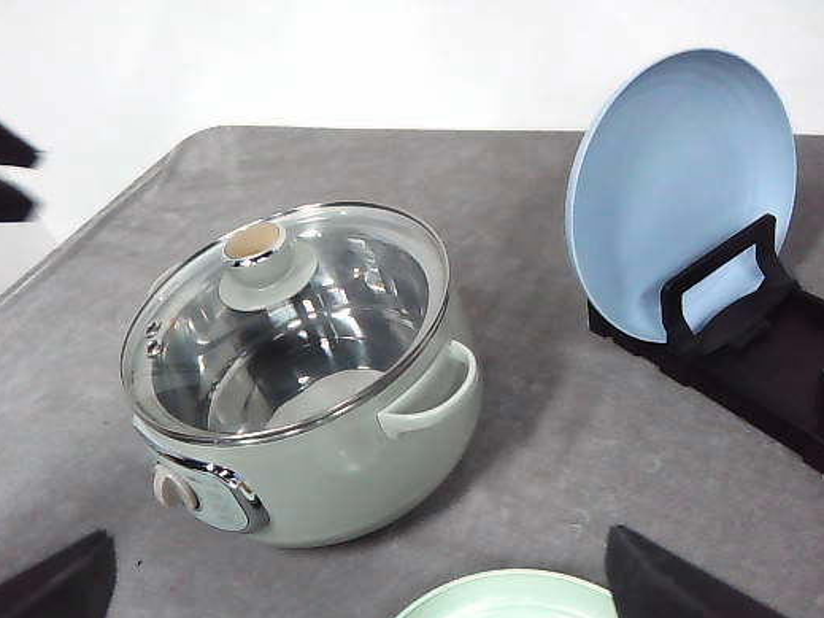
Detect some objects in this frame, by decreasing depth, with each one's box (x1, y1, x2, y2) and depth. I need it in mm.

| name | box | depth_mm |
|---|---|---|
| electric cooking pot | [121, 202, 481, 547] | 608 |
| glass pot lid | [121, 202, 449, 443] | 584 |
| light blue plate | [565, 49, 797, 343] | 518 |

